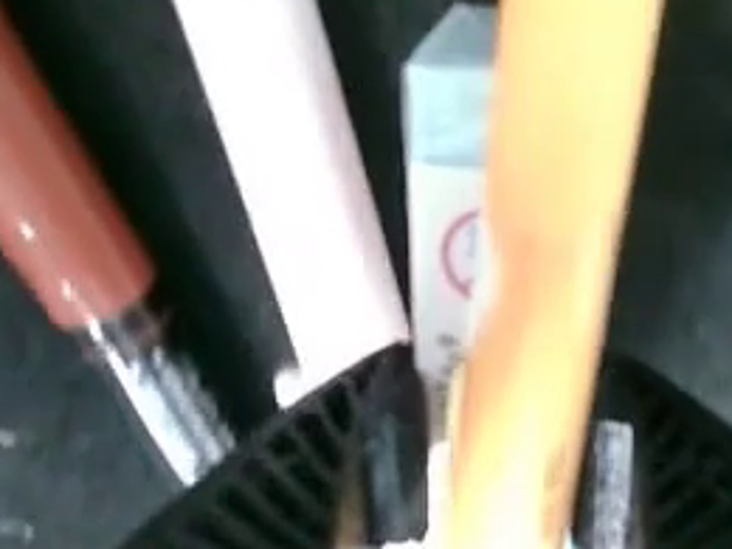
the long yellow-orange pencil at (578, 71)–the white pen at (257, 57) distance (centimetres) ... 3.5
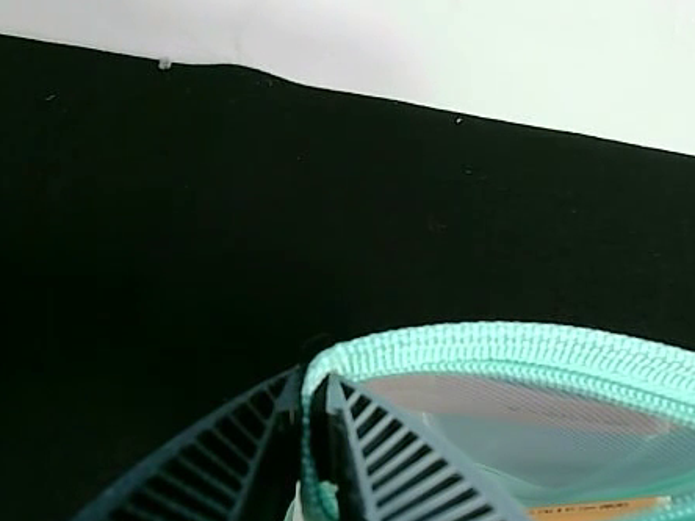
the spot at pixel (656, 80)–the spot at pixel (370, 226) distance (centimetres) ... 14.0
